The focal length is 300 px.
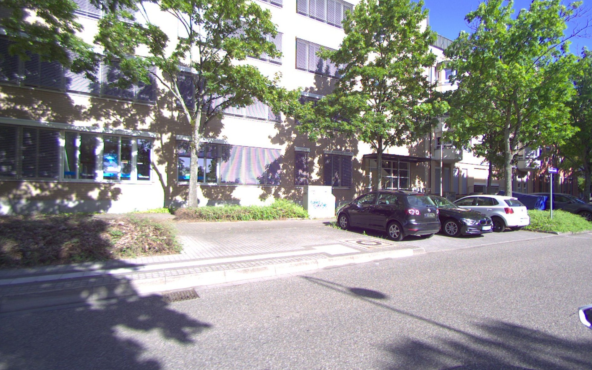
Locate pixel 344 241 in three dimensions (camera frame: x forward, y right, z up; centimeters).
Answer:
(832, 133, -148)

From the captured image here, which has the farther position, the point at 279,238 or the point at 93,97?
the point at 93,97

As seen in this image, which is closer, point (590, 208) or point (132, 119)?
point (132, 119)

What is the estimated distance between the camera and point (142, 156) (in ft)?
67.9

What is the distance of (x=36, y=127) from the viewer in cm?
1398

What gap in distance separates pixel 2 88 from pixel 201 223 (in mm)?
11117

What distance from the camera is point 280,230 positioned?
989 centimetres

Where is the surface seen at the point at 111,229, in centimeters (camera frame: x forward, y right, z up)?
(645, -389, -90)

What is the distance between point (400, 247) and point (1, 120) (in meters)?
17.0

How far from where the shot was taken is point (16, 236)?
559 centimetres

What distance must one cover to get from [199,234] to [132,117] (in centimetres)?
1021

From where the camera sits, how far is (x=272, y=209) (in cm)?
1403

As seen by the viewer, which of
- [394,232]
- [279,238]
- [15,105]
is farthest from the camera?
[15,105]

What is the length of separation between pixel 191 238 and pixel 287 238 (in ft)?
8.31

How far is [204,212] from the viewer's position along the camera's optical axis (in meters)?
12.6

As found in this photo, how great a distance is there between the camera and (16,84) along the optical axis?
534 inches

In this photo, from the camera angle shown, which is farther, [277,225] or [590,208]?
[590,208]

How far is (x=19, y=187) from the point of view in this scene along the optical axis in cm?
1356

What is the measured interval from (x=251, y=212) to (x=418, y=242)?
7173 millimetres

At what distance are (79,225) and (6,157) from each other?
35.2 feet

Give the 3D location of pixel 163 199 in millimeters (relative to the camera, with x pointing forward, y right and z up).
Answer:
(16501, -7186, -736)

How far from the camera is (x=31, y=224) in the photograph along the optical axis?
6.00 metres

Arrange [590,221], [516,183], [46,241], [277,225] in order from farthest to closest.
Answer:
[516,183] → [590,221] → [277,225] → [46,241]
